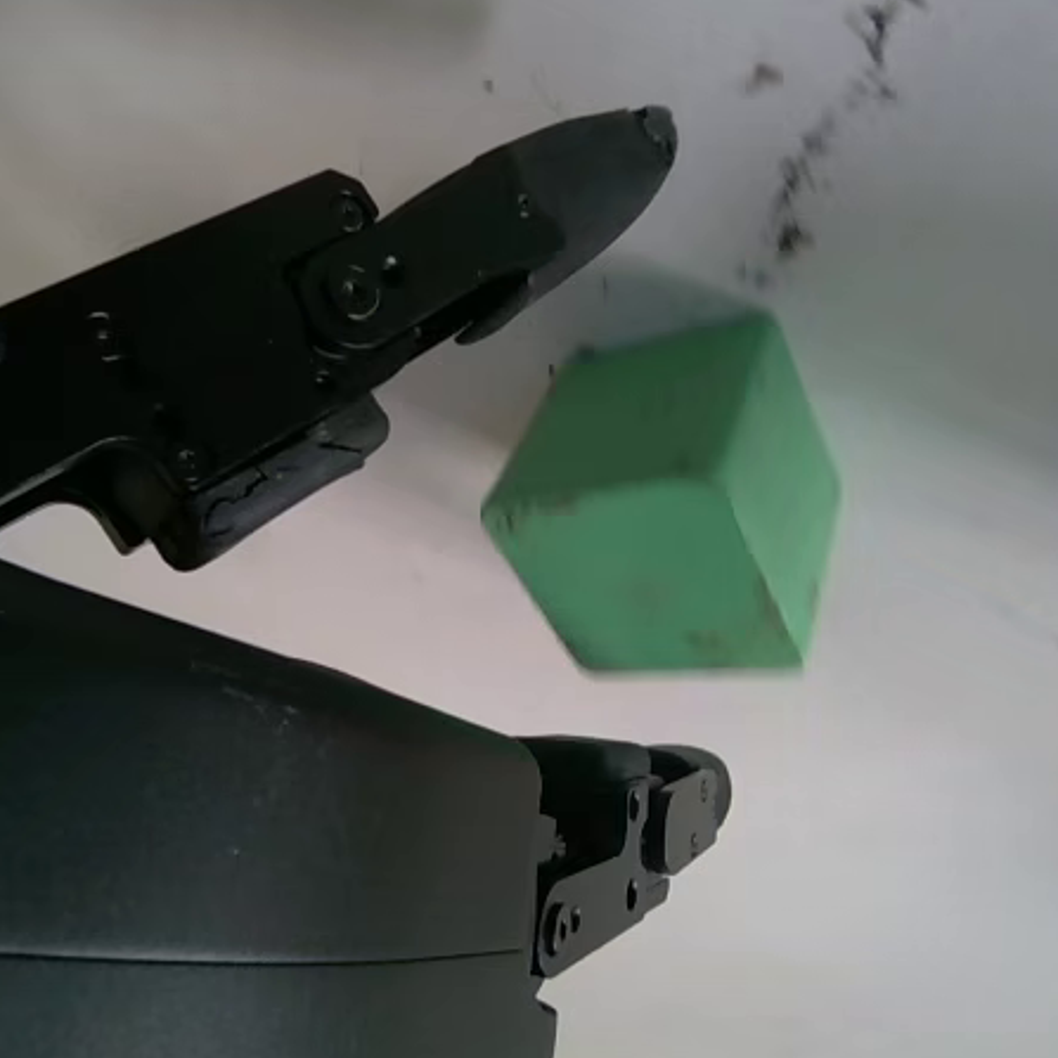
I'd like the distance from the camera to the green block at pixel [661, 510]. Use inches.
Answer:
6.1in
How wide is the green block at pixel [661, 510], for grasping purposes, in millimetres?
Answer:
68mm
